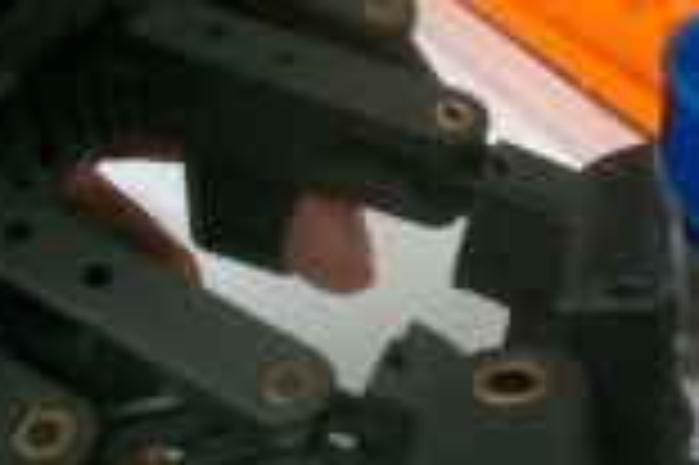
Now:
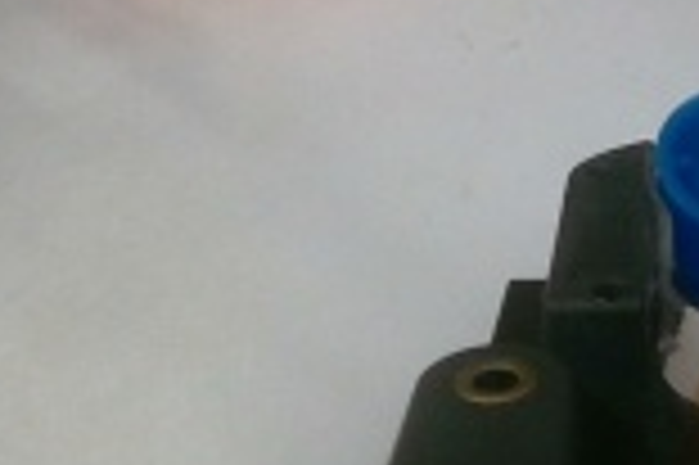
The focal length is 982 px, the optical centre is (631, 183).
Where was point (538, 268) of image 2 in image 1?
out of view
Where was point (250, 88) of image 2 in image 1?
out of view
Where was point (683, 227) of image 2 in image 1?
on the gripper
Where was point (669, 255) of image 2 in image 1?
on the gripper
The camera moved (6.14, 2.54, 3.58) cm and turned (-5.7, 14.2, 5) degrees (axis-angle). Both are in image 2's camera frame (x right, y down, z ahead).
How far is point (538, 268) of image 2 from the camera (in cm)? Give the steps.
Same point in image 1: out of view, so can't triangulate
Depth ~ 22.7 cm
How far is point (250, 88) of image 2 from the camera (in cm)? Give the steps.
Same point in image 1: out of view, so can't triangulate
Depth ~ 26.3 cm
